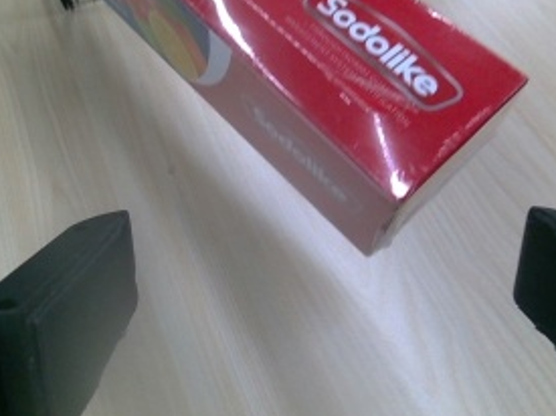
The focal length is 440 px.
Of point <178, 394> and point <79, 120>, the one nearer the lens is point <178, 394>.
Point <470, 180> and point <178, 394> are 234 millimeters apart.
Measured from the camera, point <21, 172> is 316 millimeters away.
